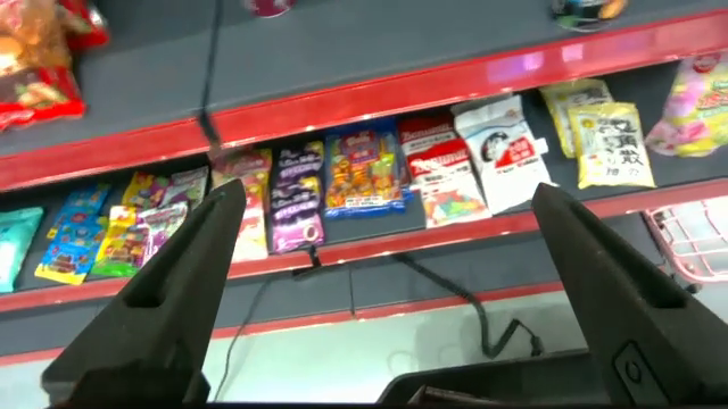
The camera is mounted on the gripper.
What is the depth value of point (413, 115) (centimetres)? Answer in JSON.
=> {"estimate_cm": 85.9}
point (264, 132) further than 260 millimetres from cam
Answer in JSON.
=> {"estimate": true}
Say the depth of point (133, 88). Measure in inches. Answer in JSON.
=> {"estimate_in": 17.2}
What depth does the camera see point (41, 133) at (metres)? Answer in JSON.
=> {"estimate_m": 0.430}
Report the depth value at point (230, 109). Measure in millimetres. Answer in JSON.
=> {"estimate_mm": 393}
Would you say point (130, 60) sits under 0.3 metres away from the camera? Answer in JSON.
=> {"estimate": false}
